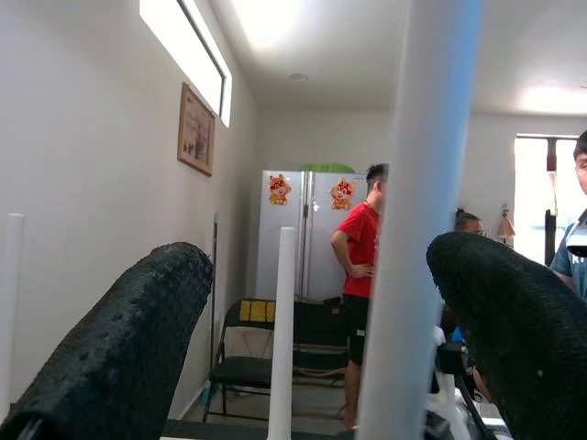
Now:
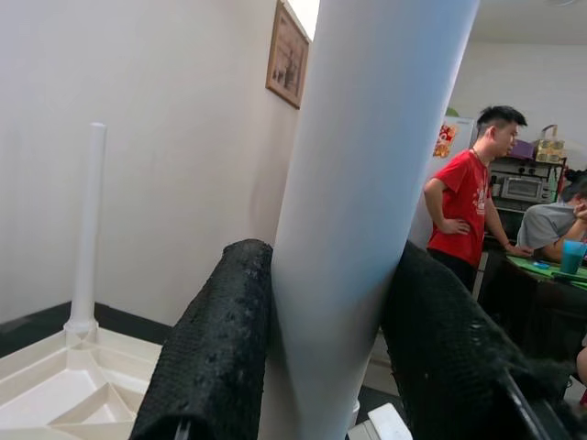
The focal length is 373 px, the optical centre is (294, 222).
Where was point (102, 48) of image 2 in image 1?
[16, 136]
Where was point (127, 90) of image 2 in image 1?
[42, 173]
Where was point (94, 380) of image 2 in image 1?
out of view
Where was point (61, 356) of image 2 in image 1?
out of view
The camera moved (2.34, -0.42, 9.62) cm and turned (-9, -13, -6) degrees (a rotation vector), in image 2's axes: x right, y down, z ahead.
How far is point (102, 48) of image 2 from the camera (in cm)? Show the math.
Match in image 1: (16, 136)
Lens distortion: small
With the camera's turn undone = (16, 136) rotated by (9, 13, 6) degrees = (132, 64)
Parallax in x = 132 - 102 = 30 px
Pixels from centre = 132 - 294 = -162 px
Depth = (focal length × move right - pixels from centre × move ahead) / parallax = (373 × 2.34 - (-162) × 9.62) / 30 = (872.82 - (-1558.44)) / 30 = 2431.26 / 30 = 81.0 cm
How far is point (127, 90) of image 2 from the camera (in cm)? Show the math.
Match in image 1: (42, 173)
Lens distortion: small
With the camera's turn undone = (42, 173) rotated by (9, 13, 6) degrees = (153, 100)
Parallax in x = 153 - 127 = 26 px
Pixels from centre = 153 - 294 = -141 px
Depth = (focal length × move right - pixels from centre × move ahead) / parallax = (373 × 2.34 - (-141) × 9.62) / 26 = (872.82 - (-1356.42)) / 26 = 2229.24 / 26 = 85.7 cm
